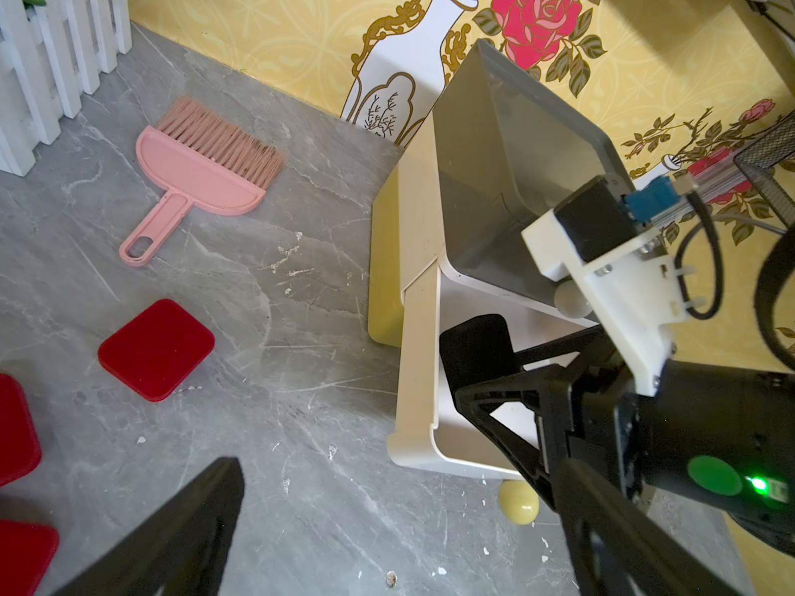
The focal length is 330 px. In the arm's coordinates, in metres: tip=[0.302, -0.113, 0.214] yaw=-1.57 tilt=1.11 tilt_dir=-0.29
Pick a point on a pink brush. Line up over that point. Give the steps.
Pink brush: at (213, 166)
Where the gripper would land: (254, 499)
Error right in the image ~ -0.103 m
Error up in the image ~ 0.279 m
Image right, in the arm's axes = (cos(yaw), sin(yaw)) = (cos(-1.57), sin(-1.57)) = (0.001, -1.000)
Image up, in the arm's axes = (-sin(yaw), cos(yaw)) = (1.000, 0.001)
Move = error right * image right + error up * image up = -0.103 * (0.001, -1.000) + 0.279 * (1.000, 0.001) = (0.279, 0.103) m
New position = tip + move = (0.302, -0.113) + (0.279, 0.103) = (0.581, -0.010) m
Length of the move = sqrt(0.279**2 + 0.103**2) = 0.297 m
Lined up to begin with (within 0.02 m)? 0.297 >= 0.02, so no
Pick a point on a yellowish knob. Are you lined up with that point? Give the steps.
Yellowish knob: at (517, 497)
Where the gripper would land: (254, 499)
Error right in the image ~ 0.164 m
Error up in the image ~ 0.000 m
Image right, in the arm's axes = (cos(yaw), sin(yaw)) = (cos(-1.57), sin(-1.57)) = (0.001, -1.000)
Image up, in the arm's axes = (-sin(yaw), cos(yaw)) = (1.000, 0.001)
Move = error right * image right + error up * image up = 0.164 * (0.001, -1.000) + 0.000 * (1.000, 0.001) = (0.000, -0.164) m
New position = tip + move = (0.302, -0.113) + (0.000, -0.164) = (0.302, -0.277) m
Length of the move = sqrt(0.000**2 + (-0.164)**2) = 0.164 m
Lined up (within 0.02 m)? 0.164 >= 0.02, so no
